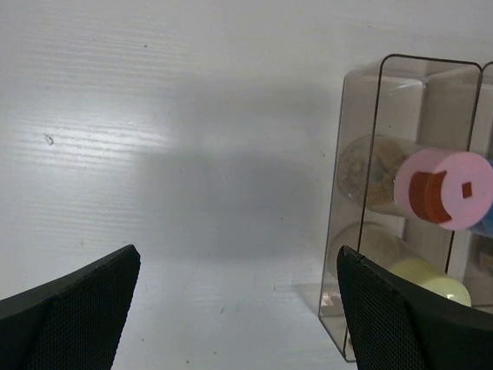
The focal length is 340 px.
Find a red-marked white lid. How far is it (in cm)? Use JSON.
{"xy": [443, 187], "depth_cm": 19.2}
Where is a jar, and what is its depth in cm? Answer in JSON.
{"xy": [382, 247], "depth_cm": 27.2}
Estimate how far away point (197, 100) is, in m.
0.26
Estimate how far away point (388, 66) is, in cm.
25.4
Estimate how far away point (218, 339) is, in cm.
30.7
